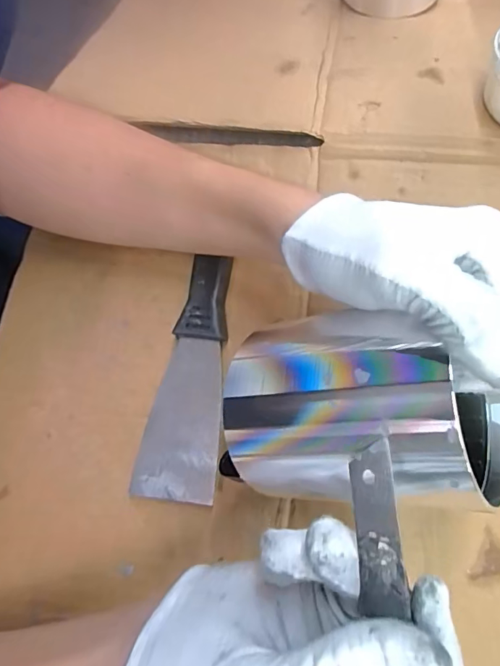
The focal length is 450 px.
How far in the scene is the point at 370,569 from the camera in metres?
0.16

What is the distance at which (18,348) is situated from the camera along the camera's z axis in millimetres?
336

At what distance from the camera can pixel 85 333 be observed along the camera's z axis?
324 millimetres

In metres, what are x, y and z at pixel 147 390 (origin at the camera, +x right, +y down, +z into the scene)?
(-0.056, 0.032, 0.303)

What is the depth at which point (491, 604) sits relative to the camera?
0.24 m

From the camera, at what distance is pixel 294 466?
0.21 m

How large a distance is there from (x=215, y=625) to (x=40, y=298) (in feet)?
0.78

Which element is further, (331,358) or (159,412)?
(159,412)

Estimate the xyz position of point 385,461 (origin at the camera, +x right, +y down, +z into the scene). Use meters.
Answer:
(0.051, 0.045, 0.161)

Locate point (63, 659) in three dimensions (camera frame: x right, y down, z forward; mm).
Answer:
(-72, 135, 228)

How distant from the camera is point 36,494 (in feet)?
1.02

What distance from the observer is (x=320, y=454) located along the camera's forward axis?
201 millimetres

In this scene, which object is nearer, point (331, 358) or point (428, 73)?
point (331, 358)

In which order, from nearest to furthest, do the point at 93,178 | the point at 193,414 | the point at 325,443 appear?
the point at 325,443
the point at 93,178
the point at 193,414

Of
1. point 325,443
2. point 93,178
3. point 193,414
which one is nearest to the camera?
point 325,443

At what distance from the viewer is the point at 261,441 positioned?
0.22 meters

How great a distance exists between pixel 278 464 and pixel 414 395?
0.07 metres

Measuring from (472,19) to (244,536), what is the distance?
0.44m

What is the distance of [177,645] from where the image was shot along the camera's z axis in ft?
0.61

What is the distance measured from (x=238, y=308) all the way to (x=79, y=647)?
176 millimetres

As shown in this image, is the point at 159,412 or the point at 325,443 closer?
the point at 325,443

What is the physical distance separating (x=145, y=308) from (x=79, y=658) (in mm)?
175

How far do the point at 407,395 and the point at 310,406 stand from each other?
0.157 feet
